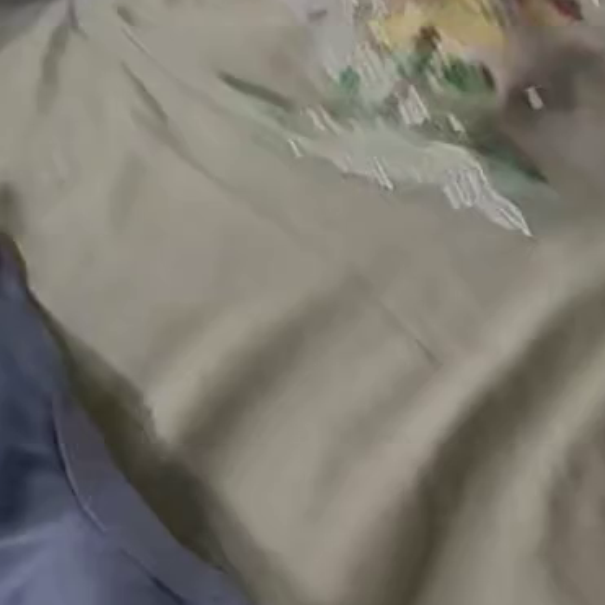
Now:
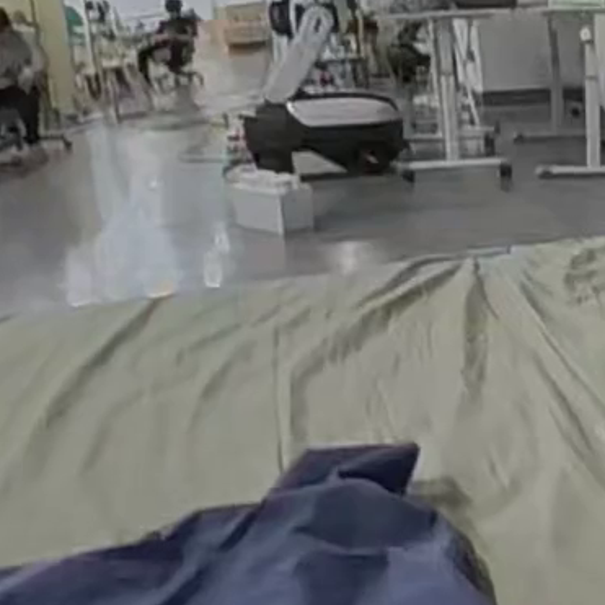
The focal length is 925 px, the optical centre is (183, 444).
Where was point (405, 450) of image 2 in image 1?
out of view
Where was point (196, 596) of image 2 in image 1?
out of view
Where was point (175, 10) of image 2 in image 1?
out of view
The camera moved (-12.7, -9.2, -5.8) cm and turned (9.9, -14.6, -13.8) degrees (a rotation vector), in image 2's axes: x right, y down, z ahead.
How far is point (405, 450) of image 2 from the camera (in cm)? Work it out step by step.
Same point in image 1: out of view, so can't triangulate
Depth: about 61.3 cm
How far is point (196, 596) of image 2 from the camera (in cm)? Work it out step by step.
Same point in image 1: out of view, so can't triangulate
Depth: about 54.5 cm
